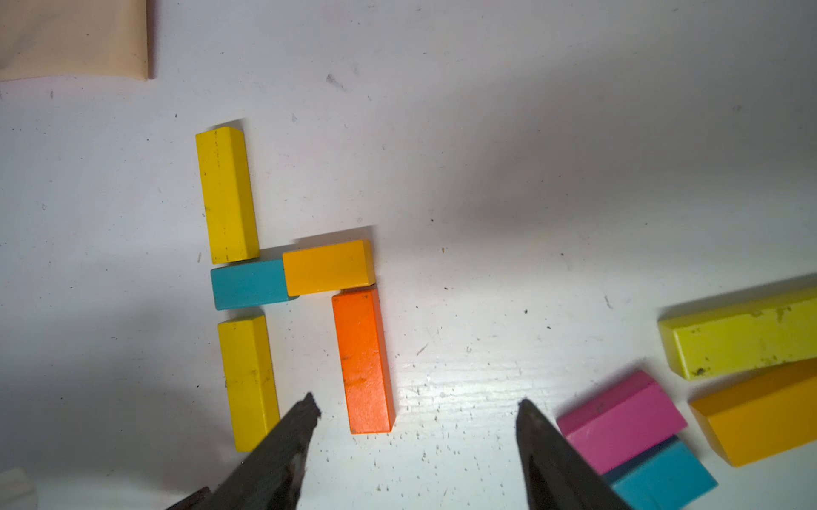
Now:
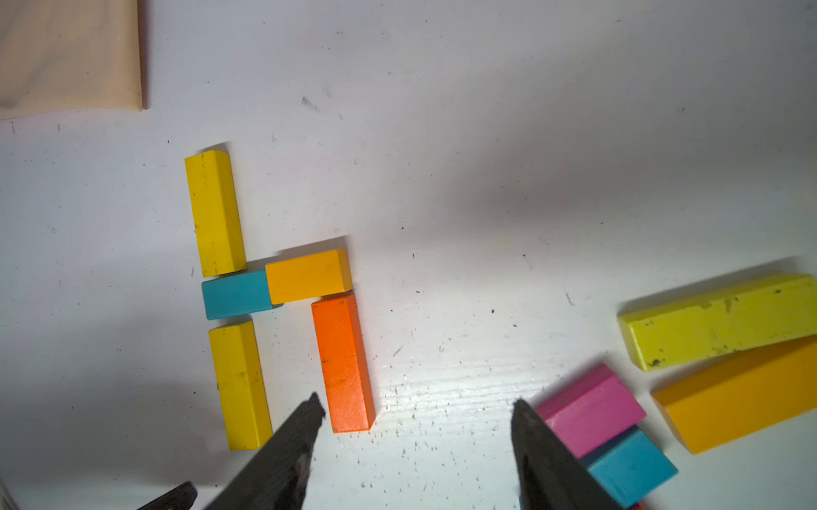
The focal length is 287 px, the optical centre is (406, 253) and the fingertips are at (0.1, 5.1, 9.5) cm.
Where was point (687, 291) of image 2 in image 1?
[736, 298]
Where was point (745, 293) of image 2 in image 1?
[799, 303]
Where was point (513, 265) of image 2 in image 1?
[548, 265]
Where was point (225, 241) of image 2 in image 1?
[238, 226]
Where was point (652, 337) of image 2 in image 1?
[698, 345]
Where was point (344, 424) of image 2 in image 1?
[364, 425]
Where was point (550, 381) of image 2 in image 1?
[583, 386]
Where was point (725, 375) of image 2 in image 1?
[773, 386]
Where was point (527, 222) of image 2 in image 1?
[566, 220]
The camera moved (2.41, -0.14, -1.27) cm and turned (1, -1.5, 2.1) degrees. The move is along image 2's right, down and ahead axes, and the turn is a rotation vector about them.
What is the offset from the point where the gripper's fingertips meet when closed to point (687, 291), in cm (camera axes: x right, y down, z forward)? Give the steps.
Match in image 1: (736, 298)
Lens distortion: small
Without the rotation = (736, 298) rotated by (-1, 1.5, -2.1) degrees = (756, 292)
Shift in x = 756 - 687 = 69 px
Pixels from centre = 756 - 406 = 350 px
Depth = (focal length × move right - pixels from centre × move ahead) / shift = (287 × 2.41 - 350 × (-1.27)) / 69 = (691.67 - (-444.5)) / 69 = 1136.17 / 69 = 16.5 cm
Right of the camera = (x - centre x) × depth / focal length = (687 - 406) × 16.5 / 287 = 16.2 cm
Down from the camera = (y - centre y) × depth / focal length = (291 - 253) × 16.5 / 287 = 2.2 cm
From the fingertips = (right, down, depth) - fingertips = (16.2, 2.2, 16.5) - (0.1, 5.1, 9.5) = (16.1, -2.9, 7.0) cm
Would closing now pinch that exact spot? no
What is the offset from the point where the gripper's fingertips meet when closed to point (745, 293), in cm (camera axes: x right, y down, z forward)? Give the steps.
Match in image 1: (799, 303)
Lens distortion: small
Without the rotation = (799, 303) rotated by (-1, 1.5, -2.1) degrees = (824, 295)
Shift in x = 824 - 745 = 79 px
Pixels from centre = 824 - 406 = 418 px
Depth = (focal length × move right - pixels from centre × move ahead) / shift = (287 × 2.41 - 418 × (-1.27)) / 79 = (691.67 - (-530.86)) / 79 = 1222.53 / 79 = 15.5 cm
Right of the camera ≈ 18.4 cm
Down from the camera ≈ 2.0 cm
From the fingertips = (right, down, depth) - fingertips = (18.4, 2.0, 15.5) - (0.1, 5.1, 9.5) = (18.3, -3.1, 6.0) cm
Would closing now pinch that exact spot? no
